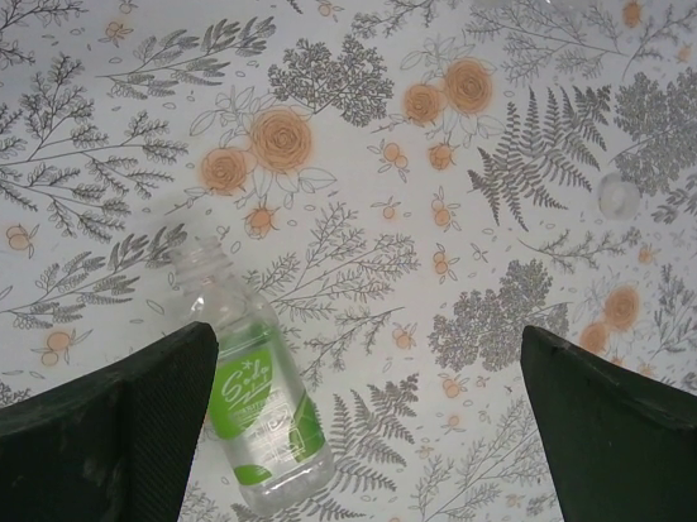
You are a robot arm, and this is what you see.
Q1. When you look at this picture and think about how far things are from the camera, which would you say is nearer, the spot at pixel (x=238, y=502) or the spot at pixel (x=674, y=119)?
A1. The spot at pixel (x=238, y=502).

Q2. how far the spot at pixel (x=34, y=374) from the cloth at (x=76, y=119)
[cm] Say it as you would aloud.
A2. Fifteen centimetres.

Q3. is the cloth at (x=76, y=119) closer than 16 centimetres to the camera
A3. No.

